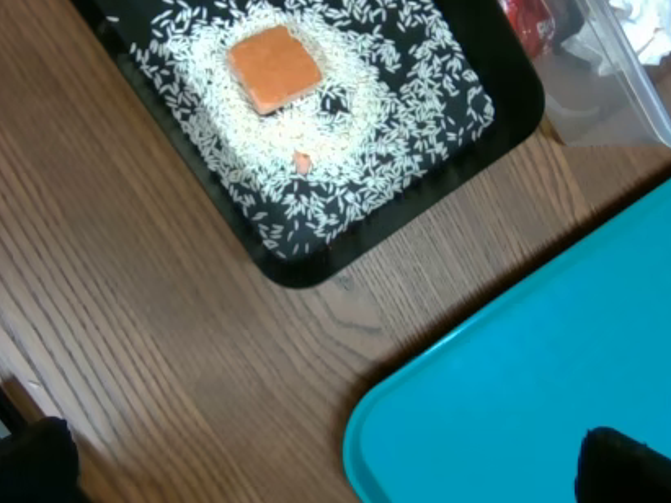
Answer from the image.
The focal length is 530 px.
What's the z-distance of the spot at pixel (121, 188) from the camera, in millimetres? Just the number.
299
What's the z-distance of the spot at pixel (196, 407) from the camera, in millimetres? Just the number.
318
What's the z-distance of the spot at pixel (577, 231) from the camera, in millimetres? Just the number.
355
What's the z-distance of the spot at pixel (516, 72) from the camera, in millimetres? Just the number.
306
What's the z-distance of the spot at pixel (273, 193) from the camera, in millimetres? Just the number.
311
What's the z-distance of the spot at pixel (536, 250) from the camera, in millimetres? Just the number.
351
